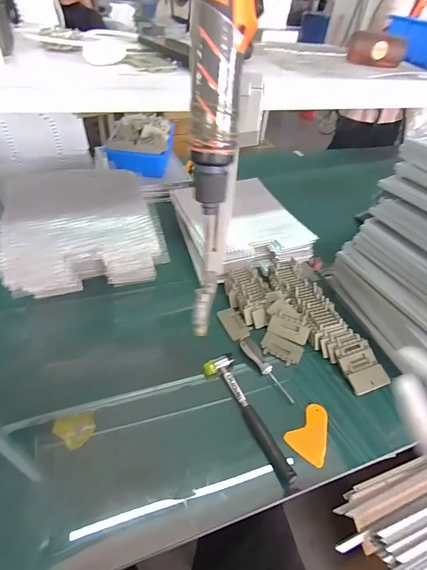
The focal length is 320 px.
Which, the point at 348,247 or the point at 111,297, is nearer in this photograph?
the point at 348,247

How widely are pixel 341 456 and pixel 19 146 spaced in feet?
3.876

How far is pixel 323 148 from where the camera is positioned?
5.515 feet

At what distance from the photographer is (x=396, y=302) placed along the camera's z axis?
61.5 centimetres

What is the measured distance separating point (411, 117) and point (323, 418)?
1489 millimetres

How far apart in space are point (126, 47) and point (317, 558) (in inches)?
54.86

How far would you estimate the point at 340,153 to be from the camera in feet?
5.374

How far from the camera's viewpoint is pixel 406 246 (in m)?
0.580

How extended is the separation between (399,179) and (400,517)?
62.4 centimetres

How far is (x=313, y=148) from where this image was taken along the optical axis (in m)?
1.711

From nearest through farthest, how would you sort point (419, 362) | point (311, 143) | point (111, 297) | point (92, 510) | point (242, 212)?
point (419, 362)
point (111, 297)
point (242, 212)
point (92, 510)
point (311, 143)

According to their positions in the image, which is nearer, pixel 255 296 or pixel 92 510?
pixel 255 296

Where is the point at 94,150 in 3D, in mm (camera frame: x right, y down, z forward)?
(-437, -495, 1183)

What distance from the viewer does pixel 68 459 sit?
1313mm

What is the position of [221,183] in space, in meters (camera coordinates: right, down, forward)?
(0.006, -0.081, 0.257)

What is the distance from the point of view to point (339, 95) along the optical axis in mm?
1737

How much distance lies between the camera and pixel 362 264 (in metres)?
0.669

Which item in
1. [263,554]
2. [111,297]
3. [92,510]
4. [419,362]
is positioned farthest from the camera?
[92,510]

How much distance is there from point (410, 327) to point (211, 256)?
1.527ft

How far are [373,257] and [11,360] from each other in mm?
1085

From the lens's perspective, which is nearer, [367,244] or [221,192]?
[221,192]

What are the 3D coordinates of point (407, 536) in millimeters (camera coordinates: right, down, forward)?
(348, 450, 575)

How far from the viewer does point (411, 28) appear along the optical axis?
681mm
